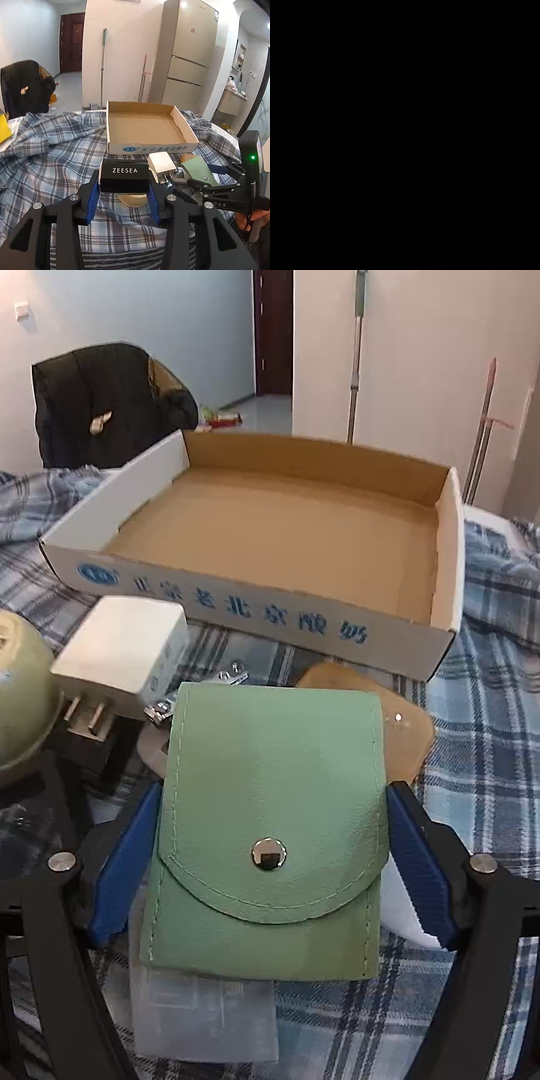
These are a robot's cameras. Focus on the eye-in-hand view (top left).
Measure the black box near x=124, y=175 to the spot at pixel x=94, y=70, straight line. Use m. About 1.67 m.
Please estimate how far the spot at pixel x=109, y=179 lies from the spot at pixel x=57, y=41. Use m. My estimate is 4.48 m.
Which object, the spot at pixel x=59, y=62 or the black box near x=124, y=175, has more distance to the camera? I'd go with the spot at pixel x=59, y=62.
the depth at the spot at pixel x=57, y=41, in m? Depth: 2.57 m.
how far is it the spot at pixel x=59, y=62 to the spot at pixel x=66, y=81
Use m. Somewhere around 1.20 m.
Please estimate how far the spot at pixel x=167, y=63 lies from the spot at pixel x=169, y=87. Use m. Estimated: 0.28 m.
